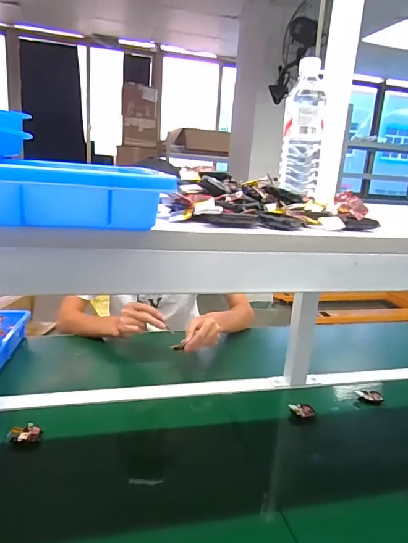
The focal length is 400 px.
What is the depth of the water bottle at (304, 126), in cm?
63.5
